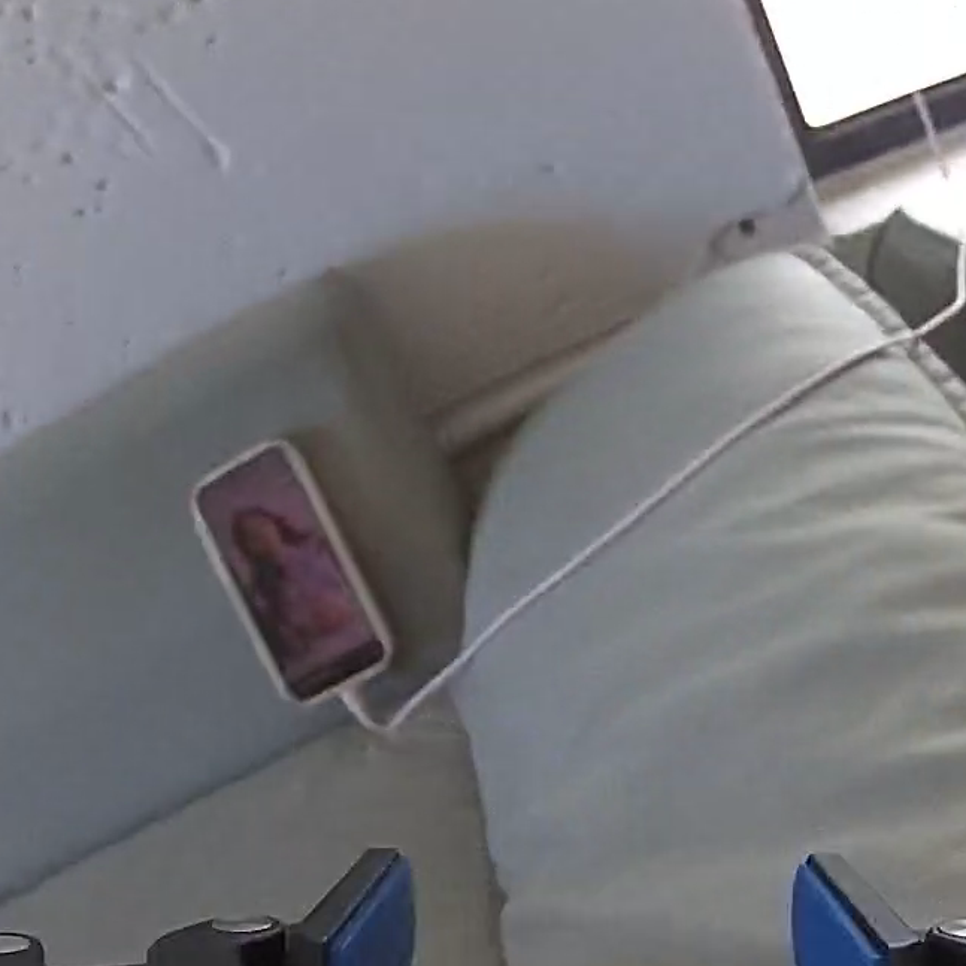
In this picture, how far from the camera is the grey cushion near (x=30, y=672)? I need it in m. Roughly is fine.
Around 0.71 m.
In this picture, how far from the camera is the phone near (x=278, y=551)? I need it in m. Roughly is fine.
Around 0.69 m.
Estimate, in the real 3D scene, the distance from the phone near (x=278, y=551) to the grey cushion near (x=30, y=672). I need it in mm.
I get 215 mm.
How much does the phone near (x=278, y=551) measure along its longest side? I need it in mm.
Looks like 164 mm.
